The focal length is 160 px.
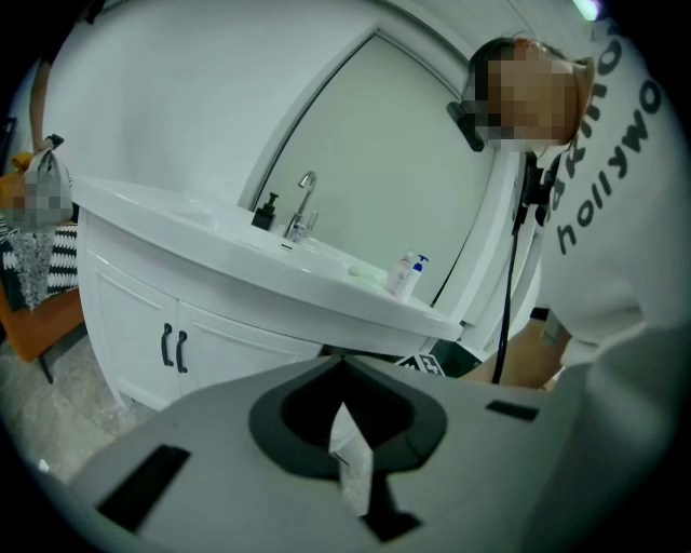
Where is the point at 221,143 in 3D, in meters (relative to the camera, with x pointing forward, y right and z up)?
(0.472, -0.513, 0.559)

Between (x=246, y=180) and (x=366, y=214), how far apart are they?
0.660m

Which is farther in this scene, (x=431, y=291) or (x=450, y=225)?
(x=431, y=291)

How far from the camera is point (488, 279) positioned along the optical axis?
1536mm

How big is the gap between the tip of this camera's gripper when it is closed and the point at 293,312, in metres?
0.201

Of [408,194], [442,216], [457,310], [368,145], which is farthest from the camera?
[457,310]

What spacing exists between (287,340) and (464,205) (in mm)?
1589

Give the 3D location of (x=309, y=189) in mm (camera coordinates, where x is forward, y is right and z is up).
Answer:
(559, -129, 323)

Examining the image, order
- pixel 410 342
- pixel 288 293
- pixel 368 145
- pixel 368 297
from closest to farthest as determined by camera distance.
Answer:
pixel 288 293
pixel 368 297
pixel 410 342
pixel 368 145

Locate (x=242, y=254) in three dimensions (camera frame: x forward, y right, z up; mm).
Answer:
(194, -134, 29)

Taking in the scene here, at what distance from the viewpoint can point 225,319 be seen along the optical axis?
0.826 feet

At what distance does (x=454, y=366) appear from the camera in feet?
2.345

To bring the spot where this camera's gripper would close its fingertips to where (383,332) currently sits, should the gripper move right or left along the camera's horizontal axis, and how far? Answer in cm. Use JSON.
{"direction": "right", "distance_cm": 8.3}

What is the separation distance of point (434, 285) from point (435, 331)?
3.607ft

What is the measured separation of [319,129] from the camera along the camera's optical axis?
2.322 feet

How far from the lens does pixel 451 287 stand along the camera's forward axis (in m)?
1.271

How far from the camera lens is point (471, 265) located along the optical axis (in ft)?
3.829

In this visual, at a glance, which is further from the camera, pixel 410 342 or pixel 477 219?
pixel 477 219

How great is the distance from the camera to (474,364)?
627 mm

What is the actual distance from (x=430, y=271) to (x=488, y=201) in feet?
2.967

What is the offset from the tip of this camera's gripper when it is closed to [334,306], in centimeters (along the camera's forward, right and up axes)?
(14.3, -2.3, 0.6)

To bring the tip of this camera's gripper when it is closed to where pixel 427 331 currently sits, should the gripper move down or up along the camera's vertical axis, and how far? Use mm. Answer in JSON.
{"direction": "down", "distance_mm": 75}

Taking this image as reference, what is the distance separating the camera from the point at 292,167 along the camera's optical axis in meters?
0.744

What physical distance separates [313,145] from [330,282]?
88.1 cm

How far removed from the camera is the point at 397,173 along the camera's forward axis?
0.909 meters

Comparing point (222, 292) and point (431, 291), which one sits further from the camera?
point (431, 291)

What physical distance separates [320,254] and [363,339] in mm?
424
